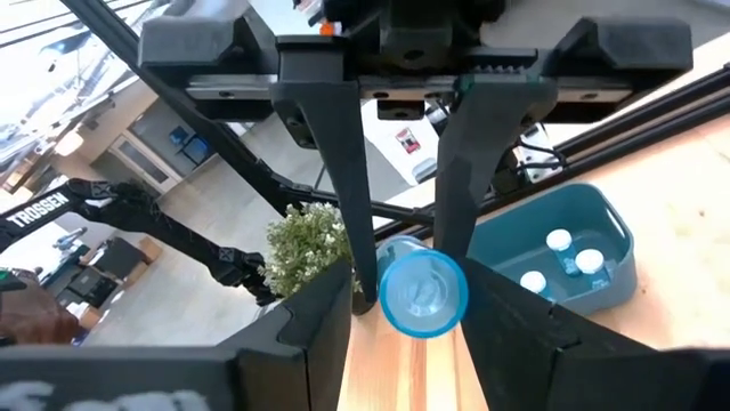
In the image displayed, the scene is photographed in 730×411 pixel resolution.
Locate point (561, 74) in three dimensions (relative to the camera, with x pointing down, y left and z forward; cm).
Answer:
(-4.8, -7.1, 13.3)

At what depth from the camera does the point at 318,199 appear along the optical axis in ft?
2.159

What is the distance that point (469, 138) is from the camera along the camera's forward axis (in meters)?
0.123

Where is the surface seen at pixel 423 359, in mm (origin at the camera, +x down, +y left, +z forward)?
(210, -79, 511)

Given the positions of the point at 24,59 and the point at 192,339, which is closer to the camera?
the point at 192,339

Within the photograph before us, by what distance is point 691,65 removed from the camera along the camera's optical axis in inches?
4.42

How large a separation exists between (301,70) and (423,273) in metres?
0.076

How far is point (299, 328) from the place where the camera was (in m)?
0.064

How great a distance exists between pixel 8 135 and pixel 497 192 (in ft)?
16.782

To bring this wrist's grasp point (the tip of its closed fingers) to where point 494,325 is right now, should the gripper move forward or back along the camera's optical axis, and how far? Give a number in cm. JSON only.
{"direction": "back", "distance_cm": 3.0}

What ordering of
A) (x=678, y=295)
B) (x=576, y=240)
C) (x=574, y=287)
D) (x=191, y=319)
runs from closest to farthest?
1. (x=678, y=295)
2. (x=574, y=287)
3. (x=576, y=240)
4. (x=191, y=319)

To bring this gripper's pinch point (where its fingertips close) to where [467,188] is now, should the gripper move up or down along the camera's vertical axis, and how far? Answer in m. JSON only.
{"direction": "up", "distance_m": 0.025}

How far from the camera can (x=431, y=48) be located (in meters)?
0.119

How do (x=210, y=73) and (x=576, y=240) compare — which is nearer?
(x=210, y=73)

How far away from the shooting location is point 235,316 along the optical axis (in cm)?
272.2

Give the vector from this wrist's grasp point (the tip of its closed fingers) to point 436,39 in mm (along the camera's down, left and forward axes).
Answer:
(-71, -11, 6)

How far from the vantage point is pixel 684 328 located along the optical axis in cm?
35.0

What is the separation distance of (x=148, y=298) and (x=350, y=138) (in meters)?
5.092

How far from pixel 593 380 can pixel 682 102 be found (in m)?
0.656

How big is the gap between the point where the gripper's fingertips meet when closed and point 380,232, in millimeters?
657

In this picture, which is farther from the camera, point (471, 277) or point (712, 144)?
point (712, 144)

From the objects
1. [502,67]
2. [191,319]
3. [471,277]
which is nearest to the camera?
[471,277]

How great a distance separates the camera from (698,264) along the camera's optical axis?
1.251 ft

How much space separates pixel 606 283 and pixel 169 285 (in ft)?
15.270

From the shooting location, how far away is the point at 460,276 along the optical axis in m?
0.095

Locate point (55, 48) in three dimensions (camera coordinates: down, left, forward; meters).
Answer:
(-1.615, 3.164, 3.710)

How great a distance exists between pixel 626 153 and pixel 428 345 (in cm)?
40.3
